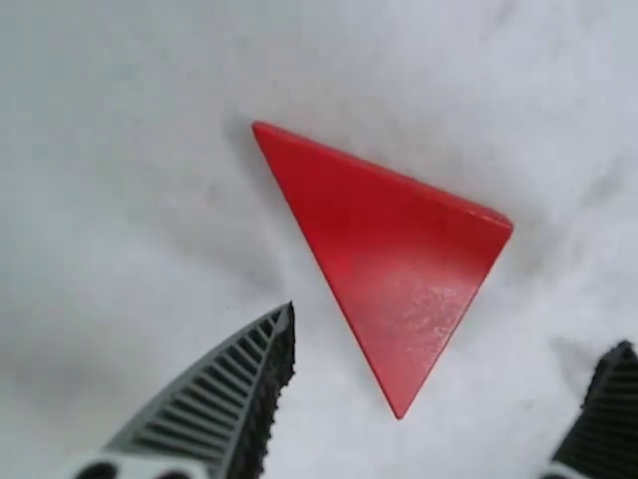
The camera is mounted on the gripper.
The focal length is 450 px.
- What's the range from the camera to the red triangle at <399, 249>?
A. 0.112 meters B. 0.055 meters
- A. 0.112 meters
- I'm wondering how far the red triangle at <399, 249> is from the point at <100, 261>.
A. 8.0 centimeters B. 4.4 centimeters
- A. 8.0 centimeters
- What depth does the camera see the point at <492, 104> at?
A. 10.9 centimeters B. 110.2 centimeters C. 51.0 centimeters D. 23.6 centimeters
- A. 10.9 centimeters
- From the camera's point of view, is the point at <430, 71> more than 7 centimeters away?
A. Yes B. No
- A. Yes
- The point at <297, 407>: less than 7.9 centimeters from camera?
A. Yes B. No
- B. No
